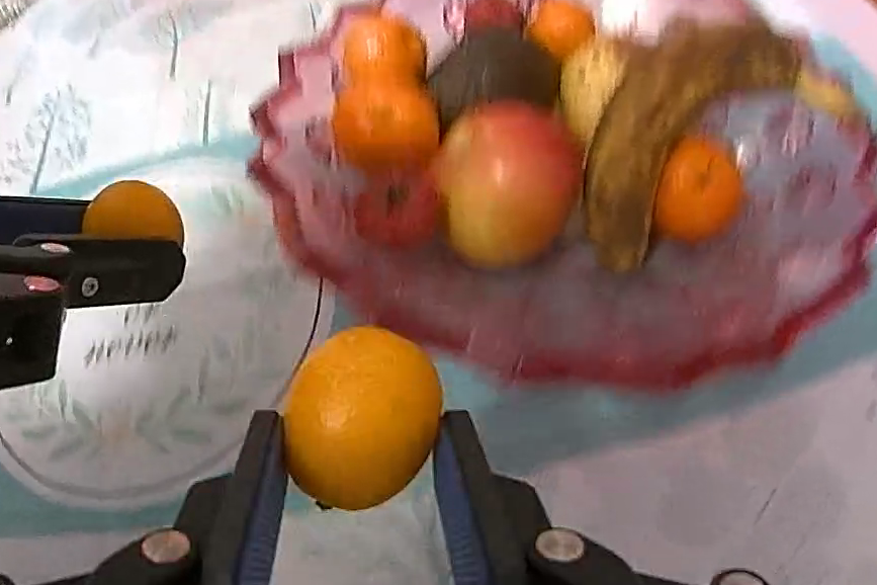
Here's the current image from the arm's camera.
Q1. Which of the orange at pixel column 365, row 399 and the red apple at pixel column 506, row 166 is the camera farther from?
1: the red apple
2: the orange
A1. 1

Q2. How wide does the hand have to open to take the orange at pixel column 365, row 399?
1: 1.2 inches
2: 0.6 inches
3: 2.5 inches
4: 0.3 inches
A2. 1

